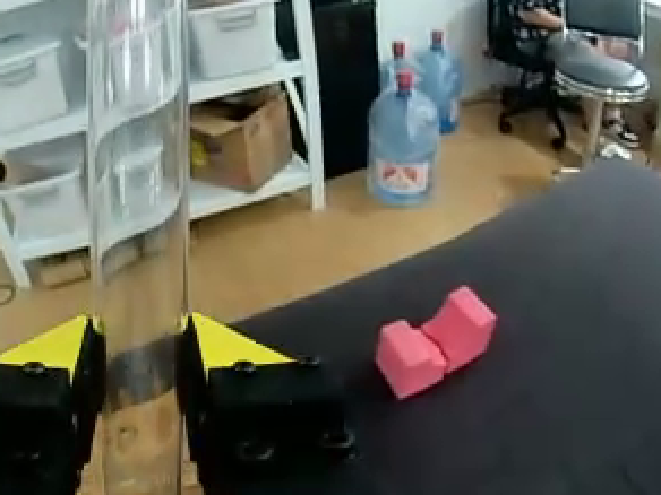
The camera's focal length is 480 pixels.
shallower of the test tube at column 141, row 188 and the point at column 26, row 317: the test tube at column 141, row 188
